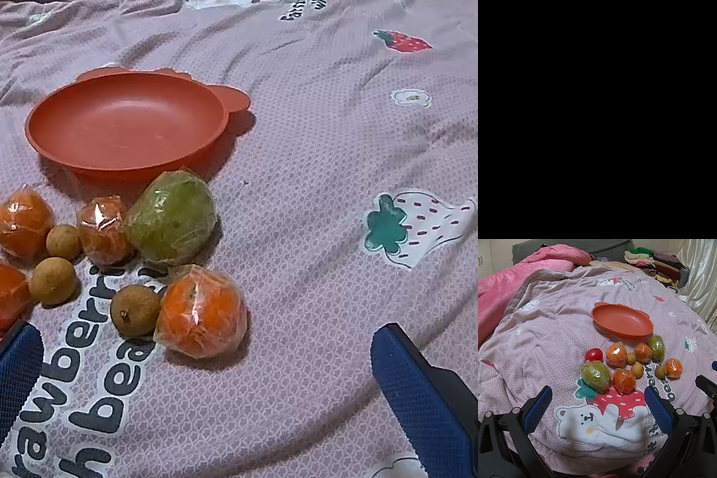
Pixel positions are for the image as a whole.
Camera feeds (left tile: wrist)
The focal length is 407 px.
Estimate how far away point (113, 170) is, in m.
0.235
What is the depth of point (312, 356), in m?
0.169
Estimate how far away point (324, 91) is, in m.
0.316
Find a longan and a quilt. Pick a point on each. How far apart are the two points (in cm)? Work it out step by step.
Longan: at (134, 308), depth ≈ 19.0 cm
Quilt: at (344, 189), depth ≈ 23.1 cm
Difference in the image plane ≈ 13.1 cm
Depth difference = 23.1 − 19.0 = 4.1 cm
Straight-line distance = √(difference in the image plane² + depth difference²) = √(13.1² + 4.1²) = 13.7 cm
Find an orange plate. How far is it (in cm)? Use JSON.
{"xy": [126, 130], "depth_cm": 30.1}
